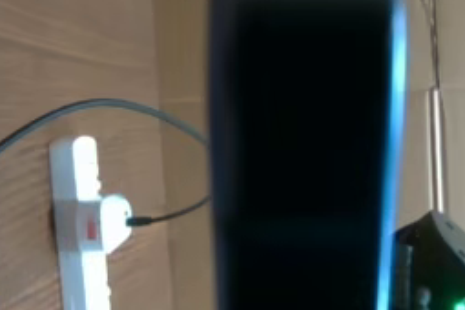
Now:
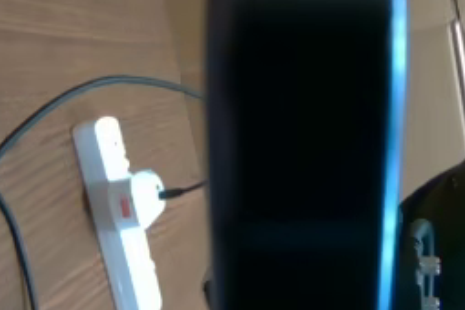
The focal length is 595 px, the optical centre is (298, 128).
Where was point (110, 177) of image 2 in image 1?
[80, 197]
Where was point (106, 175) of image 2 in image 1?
[76, 195]
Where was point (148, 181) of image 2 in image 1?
[118, 206]
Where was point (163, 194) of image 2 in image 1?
[130, 220]
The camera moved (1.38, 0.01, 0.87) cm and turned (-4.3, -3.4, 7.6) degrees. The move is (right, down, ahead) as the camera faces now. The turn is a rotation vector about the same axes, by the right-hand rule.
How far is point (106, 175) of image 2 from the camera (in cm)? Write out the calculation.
Same point in image 1: (76, 195)
Lens distortion: small
Corrected for the turn = (76, 195) rotated by (4.3, 3.4, -7.6) degrees = (124, 175)
Disparity in x = 124 − 106 = 18 px
Pixels from centre = 124 − 298 = -174 px
Depth = (focal length × move right − pixels from centre × move ahead) ÷ disparity = (595 × 1.38 − (-174) × 0.87) ÷ 18 = (821.1 − (-151.38)) ÷ 18 = 972.48 ÷ 18 = 54.0 cm
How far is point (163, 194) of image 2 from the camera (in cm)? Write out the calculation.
Same point in image 1: (130, 220)
Lens distortion: small
Corrected for the turn = (130, 220) rotated by (4.3, 3.4, -7.6) degrees = (179, 192)
Disparity in x = 179 − 163 = 16 px
Pixels from centre = 179 − 298 = -119 px
Depth = (focal length × move right − pixels from centre × move ahead) ÷ disparity = (595 × 1.38 − (-119) × 0.87) ÷ 16 = (821.1 − (-103.53)) ÷ 16 = 924.63 ÷ 16 = 57.8 cm
